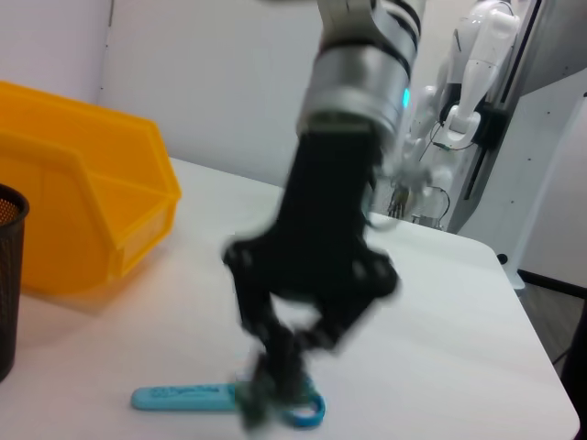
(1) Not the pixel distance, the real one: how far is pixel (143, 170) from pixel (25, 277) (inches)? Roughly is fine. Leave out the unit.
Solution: 5
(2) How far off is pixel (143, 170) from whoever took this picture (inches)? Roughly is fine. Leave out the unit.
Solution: 20
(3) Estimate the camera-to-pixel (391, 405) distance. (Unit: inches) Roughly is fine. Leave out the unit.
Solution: 16
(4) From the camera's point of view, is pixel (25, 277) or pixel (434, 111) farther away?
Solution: pixel (434, 111)
